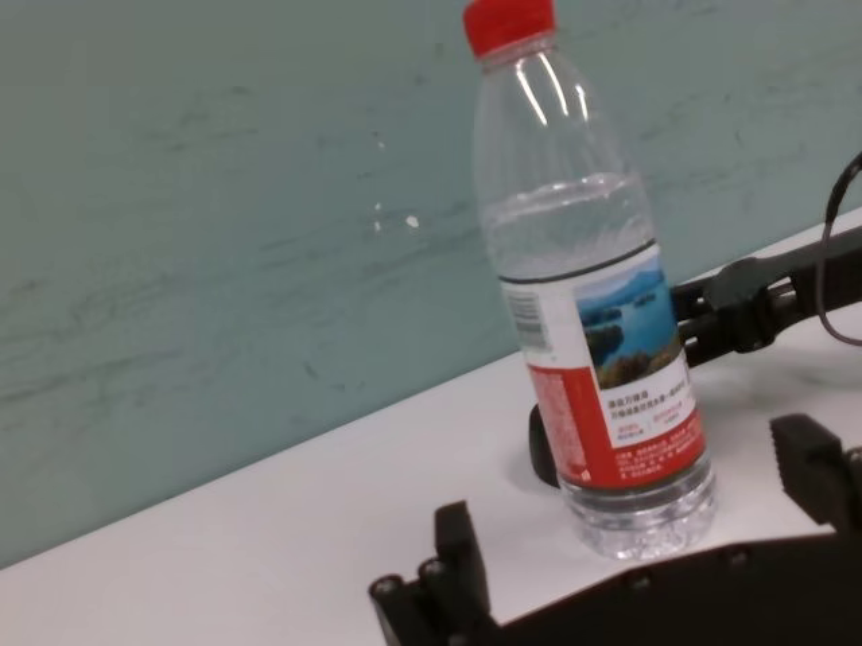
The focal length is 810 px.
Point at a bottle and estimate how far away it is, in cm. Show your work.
Location: (560, 198)
Edges: (503, 294), (658, 255)
Apparent span = sqrt((658 - 503)**2 + (294 - 255)**2) = 160 px
Actual span ~ 5.9 cm
Distance from the camera = focal length * actual span / apparent span = 810 * 5.9 / 160 = 29.9 cm
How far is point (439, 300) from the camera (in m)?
0.61
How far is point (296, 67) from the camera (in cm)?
54.2
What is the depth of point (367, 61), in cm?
55.9
